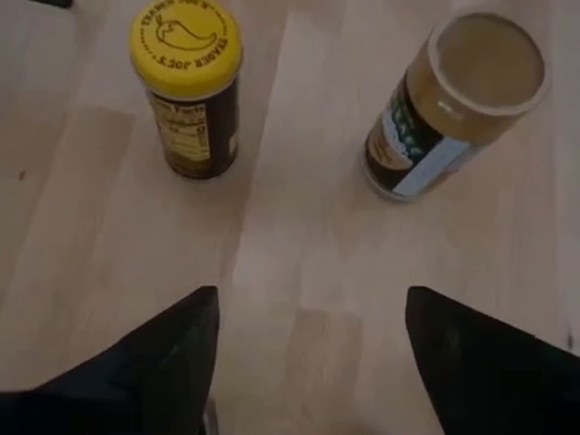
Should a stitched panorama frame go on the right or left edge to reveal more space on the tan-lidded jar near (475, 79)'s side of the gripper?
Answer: Right
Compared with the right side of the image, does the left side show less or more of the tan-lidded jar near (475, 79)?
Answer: Less
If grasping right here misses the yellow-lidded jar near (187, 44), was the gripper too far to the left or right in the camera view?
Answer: Right
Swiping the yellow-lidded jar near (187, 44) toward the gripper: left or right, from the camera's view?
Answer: Right
